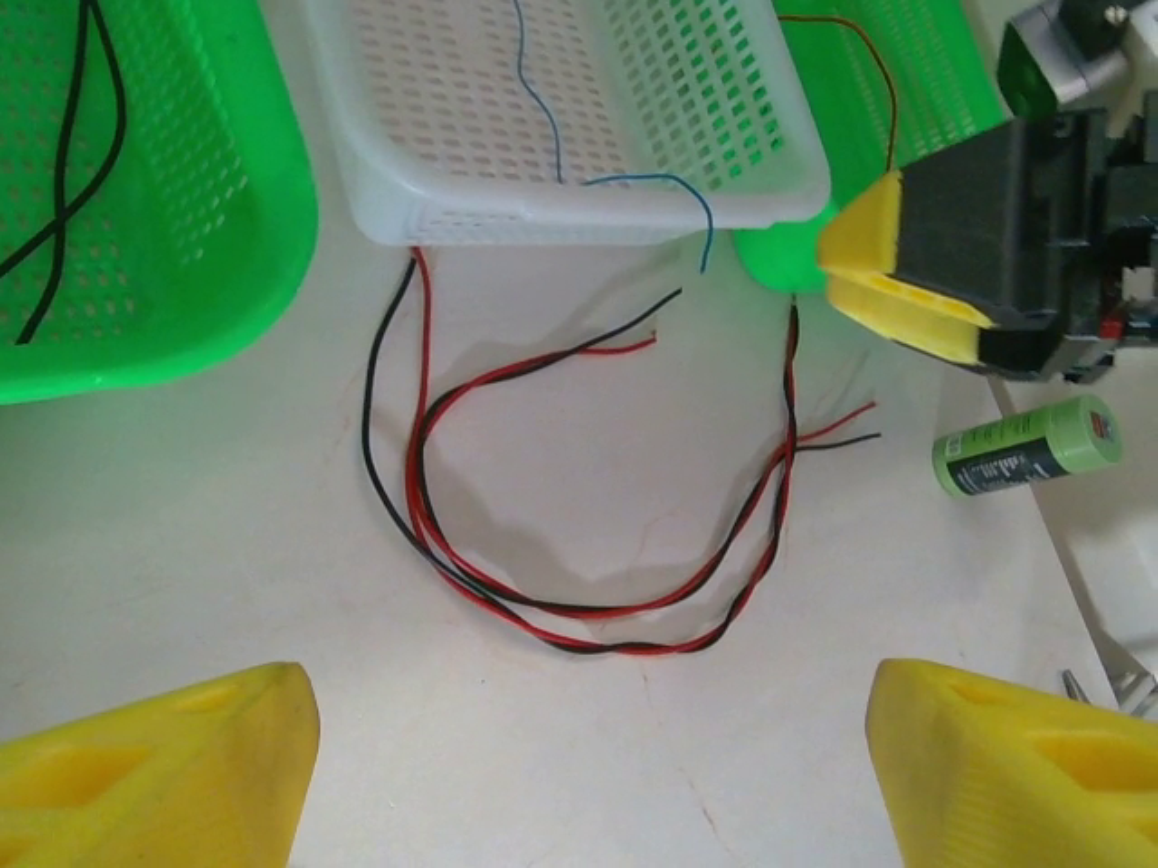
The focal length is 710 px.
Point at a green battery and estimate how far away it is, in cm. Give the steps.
Location: (1063, 438)
Edge pixels: (1017, 414), (1036, 480)
Size in the image = sqrt((1036 - 1017)^2 + (480 - 414)^2) = 69 px
Actual size ≈ 4.7 cm
Depth = focal length * actual size / size in the image = 710 * 4.7 / 69 = 48.4 cm
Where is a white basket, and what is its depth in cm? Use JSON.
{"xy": [657, 85], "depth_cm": 43.5}
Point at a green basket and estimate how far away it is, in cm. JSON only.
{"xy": [190, 248], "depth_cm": 26.9}
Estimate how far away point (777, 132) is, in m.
0.39
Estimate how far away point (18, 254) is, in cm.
24.9
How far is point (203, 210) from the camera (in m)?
0.26
